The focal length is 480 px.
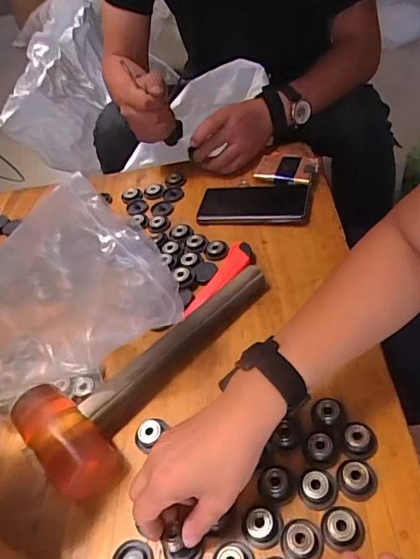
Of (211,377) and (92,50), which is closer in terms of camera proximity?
(211,377)

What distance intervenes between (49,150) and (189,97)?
15.47 inches

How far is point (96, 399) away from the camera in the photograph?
48.0 centimetres

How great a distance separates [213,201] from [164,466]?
0.43 metres

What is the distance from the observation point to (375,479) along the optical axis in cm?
41.1

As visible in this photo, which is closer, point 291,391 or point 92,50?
point 291,391

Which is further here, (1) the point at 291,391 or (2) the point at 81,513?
(2) the point at 81,513

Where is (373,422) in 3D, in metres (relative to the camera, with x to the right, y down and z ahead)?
(0.152, 0.133, 0.441)

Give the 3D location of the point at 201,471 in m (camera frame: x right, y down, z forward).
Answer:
(-0.005, 0.139, 0.357)

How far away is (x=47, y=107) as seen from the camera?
1.09 metres

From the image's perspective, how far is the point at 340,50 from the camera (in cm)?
84.3

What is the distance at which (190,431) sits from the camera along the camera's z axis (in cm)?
37.4

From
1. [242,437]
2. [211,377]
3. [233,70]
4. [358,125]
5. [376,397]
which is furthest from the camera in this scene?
[233,70]

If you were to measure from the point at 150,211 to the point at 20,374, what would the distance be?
0.30 metres

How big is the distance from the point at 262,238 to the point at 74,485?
36.9 cm

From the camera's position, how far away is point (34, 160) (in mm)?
1429

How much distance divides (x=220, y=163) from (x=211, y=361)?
367 millimetres

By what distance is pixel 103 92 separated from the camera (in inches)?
47.08

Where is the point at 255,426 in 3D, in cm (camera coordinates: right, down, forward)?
(3.4, 11.0, 36.2)

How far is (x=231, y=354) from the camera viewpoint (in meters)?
0.53

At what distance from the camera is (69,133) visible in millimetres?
1164

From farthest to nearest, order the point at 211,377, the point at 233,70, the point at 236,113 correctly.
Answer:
the point at 233,70
the point at 236,113
the point at 211,377

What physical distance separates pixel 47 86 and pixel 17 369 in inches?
28.49
